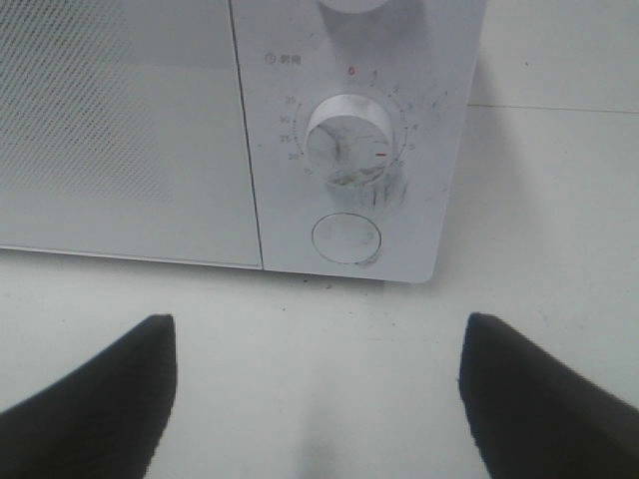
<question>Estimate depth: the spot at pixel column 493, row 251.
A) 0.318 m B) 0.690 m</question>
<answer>A</answer>
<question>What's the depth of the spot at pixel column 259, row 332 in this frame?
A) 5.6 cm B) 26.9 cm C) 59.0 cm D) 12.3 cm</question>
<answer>B</answer>
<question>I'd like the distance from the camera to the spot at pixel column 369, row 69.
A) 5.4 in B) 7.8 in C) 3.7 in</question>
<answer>B</answer>
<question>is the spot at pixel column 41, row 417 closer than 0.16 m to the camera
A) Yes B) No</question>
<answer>A</answer>
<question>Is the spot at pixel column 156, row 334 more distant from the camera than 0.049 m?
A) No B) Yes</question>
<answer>B</answer>
